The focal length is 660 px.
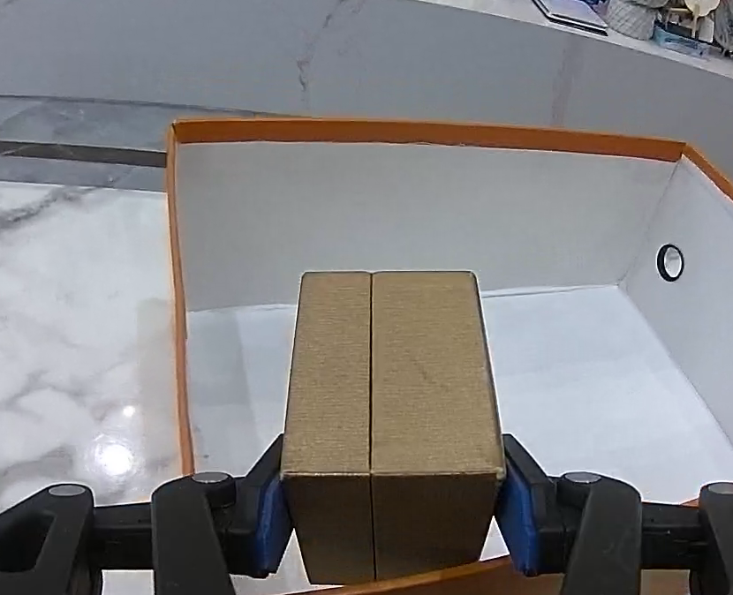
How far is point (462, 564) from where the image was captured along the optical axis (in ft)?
0.451

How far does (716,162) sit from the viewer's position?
1.459 meters

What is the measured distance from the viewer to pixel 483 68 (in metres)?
1.307

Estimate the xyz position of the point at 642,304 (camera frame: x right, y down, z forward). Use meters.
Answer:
(0.179, 0.004, 0.403)

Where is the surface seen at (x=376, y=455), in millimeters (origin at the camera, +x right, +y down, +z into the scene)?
(2, 29, 118)

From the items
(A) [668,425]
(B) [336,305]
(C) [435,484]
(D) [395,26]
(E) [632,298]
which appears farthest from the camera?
(D) [395,26]

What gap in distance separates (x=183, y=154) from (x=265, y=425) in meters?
0.128

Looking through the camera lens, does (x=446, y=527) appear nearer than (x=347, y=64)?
Yes

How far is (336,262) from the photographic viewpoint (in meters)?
0.347

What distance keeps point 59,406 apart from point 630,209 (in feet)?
1.102

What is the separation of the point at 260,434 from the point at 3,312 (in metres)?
0.164

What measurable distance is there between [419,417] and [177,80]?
133.6 cm

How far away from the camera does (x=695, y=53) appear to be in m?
1.344

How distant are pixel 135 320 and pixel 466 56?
112.9cm

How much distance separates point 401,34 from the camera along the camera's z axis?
1258mm

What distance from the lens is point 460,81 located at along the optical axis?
1329 mm

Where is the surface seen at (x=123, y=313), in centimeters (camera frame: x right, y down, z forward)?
(-13.2, 0.9, 34.2)

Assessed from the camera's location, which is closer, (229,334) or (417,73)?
(229,334)

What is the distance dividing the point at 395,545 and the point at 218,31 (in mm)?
1290

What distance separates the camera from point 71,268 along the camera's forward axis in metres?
0.360

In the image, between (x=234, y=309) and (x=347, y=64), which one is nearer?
(x=234, y=309)

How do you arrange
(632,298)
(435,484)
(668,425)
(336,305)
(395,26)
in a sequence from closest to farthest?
1. (435,484)
2. (336,305)
3. (668,425)
4. (632,298)
5. (395,26)

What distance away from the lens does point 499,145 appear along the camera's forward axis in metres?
0.322
